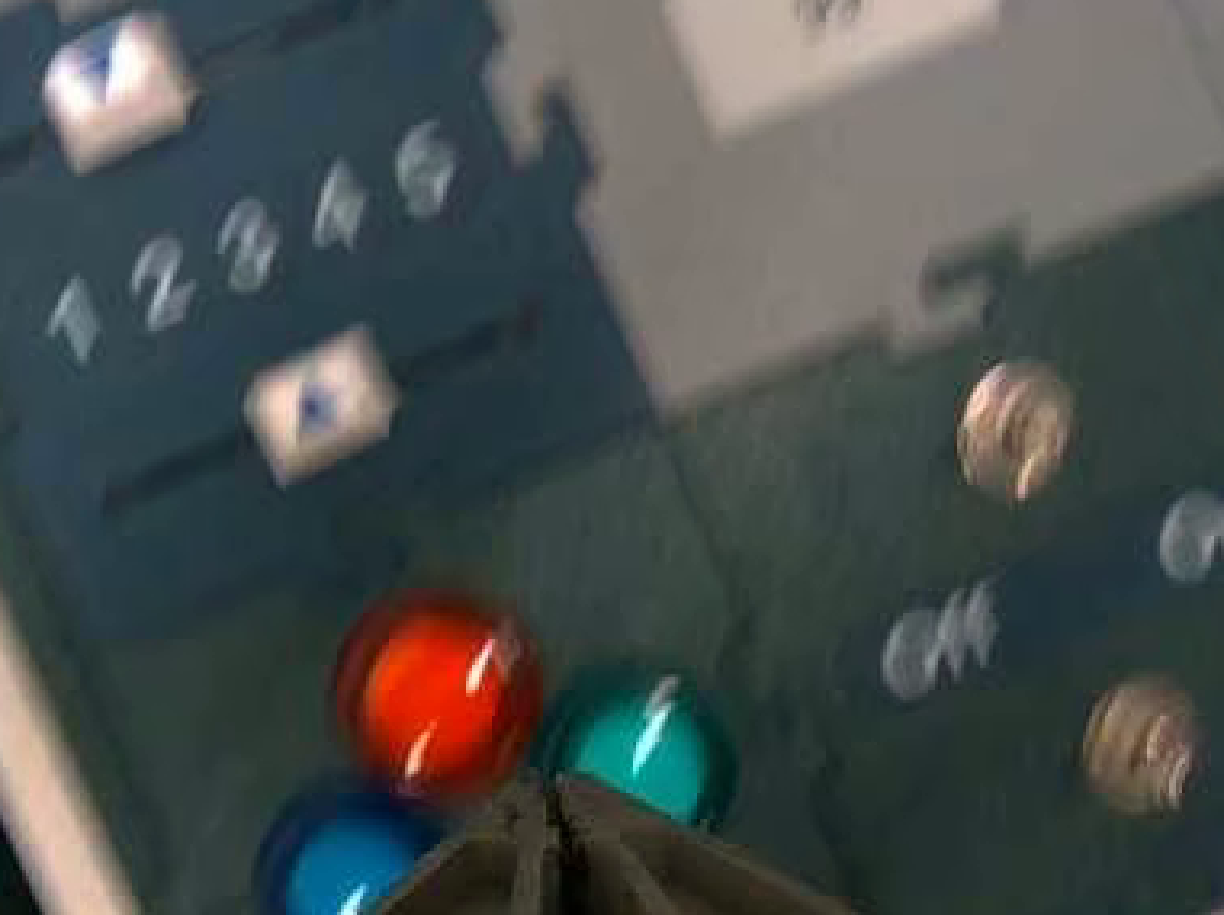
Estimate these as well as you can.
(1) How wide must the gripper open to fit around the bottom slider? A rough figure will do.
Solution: 2cm, roughly.
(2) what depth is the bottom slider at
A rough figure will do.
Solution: Close to 21cm.
